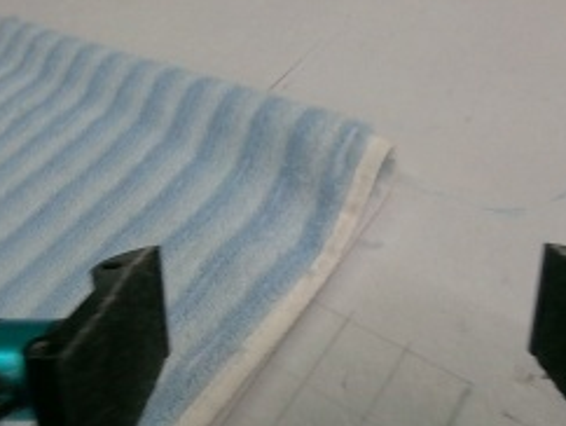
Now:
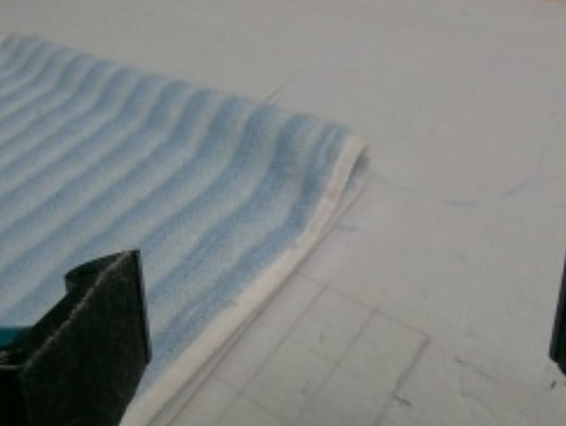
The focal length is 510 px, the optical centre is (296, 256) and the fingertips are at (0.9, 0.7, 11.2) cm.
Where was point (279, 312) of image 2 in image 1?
[295, 352]
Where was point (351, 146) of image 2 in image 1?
[375, 149]
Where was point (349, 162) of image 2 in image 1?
[373, 168]
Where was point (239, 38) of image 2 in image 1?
[242, 12]
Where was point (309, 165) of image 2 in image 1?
[325, 172]
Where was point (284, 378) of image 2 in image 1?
out of view
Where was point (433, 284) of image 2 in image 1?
[474, 316]
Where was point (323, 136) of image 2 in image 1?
[342, 137]
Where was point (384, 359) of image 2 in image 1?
[419, 413]
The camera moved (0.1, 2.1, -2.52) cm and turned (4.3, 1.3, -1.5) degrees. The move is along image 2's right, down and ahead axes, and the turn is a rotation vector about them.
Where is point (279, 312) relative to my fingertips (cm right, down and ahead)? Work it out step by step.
Match in image 1: (295, 352)
Lens distortion: small
Without the rotation = (295, 352) rotated by (-4.3, -1.3, 1.5) degrees = (280, 392)
Parallax in y = 392 - 312 = 80 px
Pixels from centre = 392 - 256 = 136 px
Depth = (focal length * move down - pixels from centre * move ahead) / parallax = (510 * 2.1 - 136 * (-2.52)) / 80 = (1071 - (-342.72)) / 80 = 1413.72 / 80 = 17.7 cm
Right of the camera = (x - centre x) * depth / focal length = (279 - 296) * 17.7 / 510 = -0.6 cm
Down from the camera = (y - centre y) * depth / focal length = (312 - 256) * 17.7 / 510 = 1.9 cm
Offset = (right, down, depth) - fingertips = (-0.6, 1.9, 17.7) - (0.9, 0.7, 11.2) = (-1.5, 1.2, 6.5) cm
Is that point where the fingertips would close? no
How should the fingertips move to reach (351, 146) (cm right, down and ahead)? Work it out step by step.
Match in image 1: (375, 149)
Lens distortion: small
Without the rotation = (375, 149) rotated by (-4.3, -1.3, 1.5) degrees = (364, 191)
Parallax in y = 191 - 146 = 45 px
Pixels from centre = 191 - 256 = -65 px
Depth = (focal length * move down - pixels from centre * move ahead) / parallax = (510 * 2.1 - (-65) * (-2.52)) / 45 = (1071 - 163.8) / 45 = 907.2 / 45 = 20.2 cm
Right of the camera = (x - centre x) * depth / focal length = (351 - 296) * 20.2 / 510 = 2.2 cm
Down from the camera = (y - centre y) * depth / focal length = (146 - 256) * 20.2 / 510 = -4.4 cm
Offset = (right, down, depth) - fingertips = (2.2, -4.4, 20.2) - (0.9, 0.7, 11.2) = (1.3, -5.1, 9.0) cm
Is that point where the fingertips would close? no
